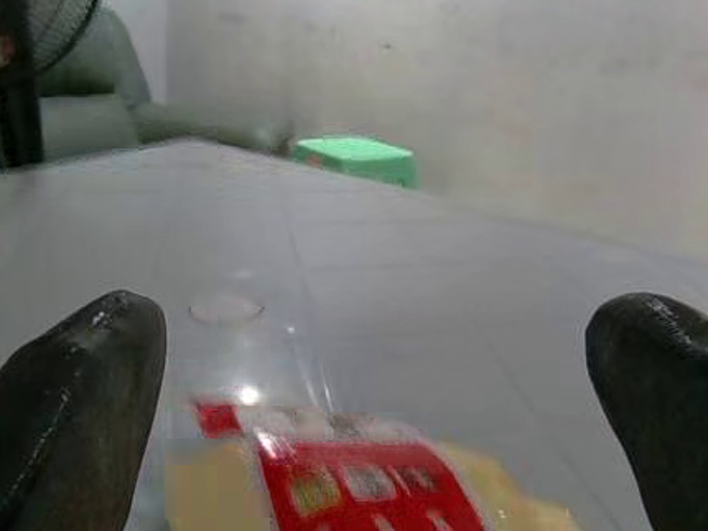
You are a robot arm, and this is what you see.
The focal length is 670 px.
the point at (325,492)-the point at (423,424) closer to camera ... point at (325,492)
depth at the wrapper at (349,515) (centimeters) ... 23.4
range to the point at (455,305) (centimeters) ... 48.2
nearer item, the point at (25,75) vs the point at (703,348) ... point at (703,348)
3D distance between the wrapper at (349,515) and the point at (423,424) (centimeters) ... 10.9
lens-to-point at (374,530) distance (centimeters) ... 22.8
the point at (374,530) to the point at (392,383) dist (centimeters) ... 14.7
estimated 3D distance, the point at (455,305) to the point at (325,492) (centimeters) ... 25.7
